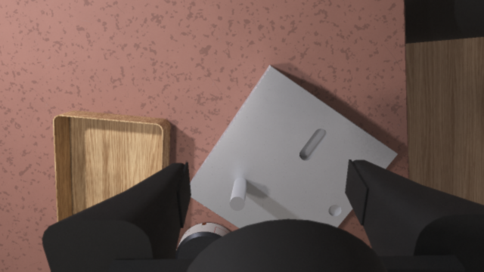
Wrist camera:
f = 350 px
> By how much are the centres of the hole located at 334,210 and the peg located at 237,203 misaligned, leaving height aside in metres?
0.118
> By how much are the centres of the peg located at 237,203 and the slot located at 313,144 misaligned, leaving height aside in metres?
0.098
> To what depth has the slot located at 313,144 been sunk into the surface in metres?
0.018
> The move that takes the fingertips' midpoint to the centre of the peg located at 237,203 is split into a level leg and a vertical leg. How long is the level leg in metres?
0.099
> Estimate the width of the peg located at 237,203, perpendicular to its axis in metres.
0.016
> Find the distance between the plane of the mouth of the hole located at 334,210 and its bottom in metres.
0.006
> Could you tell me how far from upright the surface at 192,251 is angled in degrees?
90
